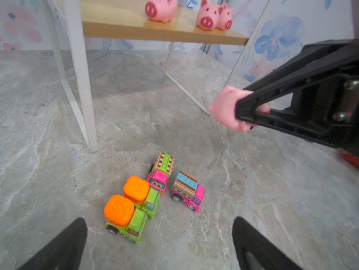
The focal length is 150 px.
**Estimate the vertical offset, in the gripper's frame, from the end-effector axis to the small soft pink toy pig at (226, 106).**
Up 5.3 cm

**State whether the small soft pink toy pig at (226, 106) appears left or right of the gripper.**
Right

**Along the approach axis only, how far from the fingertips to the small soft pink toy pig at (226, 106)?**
About 6.2 cm

